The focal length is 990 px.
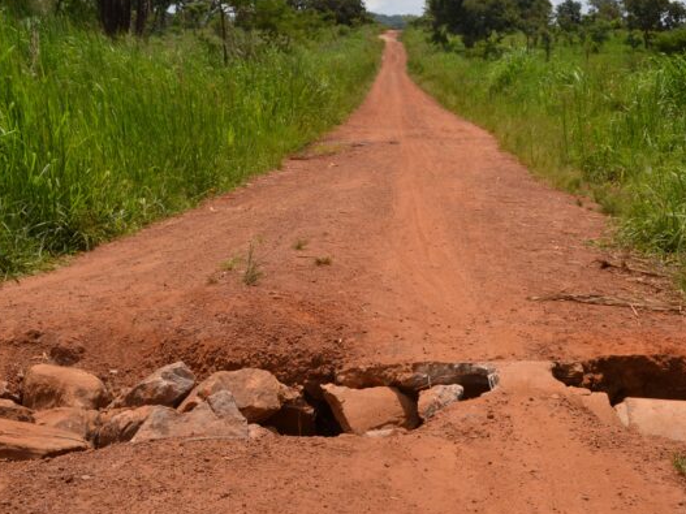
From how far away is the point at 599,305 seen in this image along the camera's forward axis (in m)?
5.14

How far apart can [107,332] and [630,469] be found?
8.15 feet

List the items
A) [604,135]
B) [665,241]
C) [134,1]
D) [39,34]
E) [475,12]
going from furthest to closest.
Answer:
[475,12], [134,1], [604,135], [39,34], [665,241]

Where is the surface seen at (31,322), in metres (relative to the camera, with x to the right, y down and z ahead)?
(-1.45, 0.30, 4.67)

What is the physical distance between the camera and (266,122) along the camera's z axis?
11.7 m

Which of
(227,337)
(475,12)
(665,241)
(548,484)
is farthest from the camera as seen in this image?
(475,12)

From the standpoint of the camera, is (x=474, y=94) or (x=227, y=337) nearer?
(x=227, y=337)

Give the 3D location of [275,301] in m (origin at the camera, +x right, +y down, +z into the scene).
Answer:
(-0.33, 0.22, 4.87)

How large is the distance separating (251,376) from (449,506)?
55.4 inches

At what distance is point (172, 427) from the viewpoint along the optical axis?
3637 millimetres

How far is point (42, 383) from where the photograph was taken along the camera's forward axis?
4226 millimetres

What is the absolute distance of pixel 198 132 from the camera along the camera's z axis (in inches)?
357

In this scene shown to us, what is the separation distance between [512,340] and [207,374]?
4.51ft

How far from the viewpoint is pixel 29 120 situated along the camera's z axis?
6382 mm

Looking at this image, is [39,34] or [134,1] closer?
[39,34]

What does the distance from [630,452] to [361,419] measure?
43.6 inches

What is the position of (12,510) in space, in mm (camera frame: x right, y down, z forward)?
(-987, 758, 3004)

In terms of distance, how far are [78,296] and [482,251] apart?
8.25 ft

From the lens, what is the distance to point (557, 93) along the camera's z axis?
13741 millimetres

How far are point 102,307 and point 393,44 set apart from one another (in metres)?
51.6

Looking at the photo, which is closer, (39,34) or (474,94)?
(39,34)

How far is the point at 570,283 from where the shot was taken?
554 cm

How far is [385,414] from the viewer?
4.04m
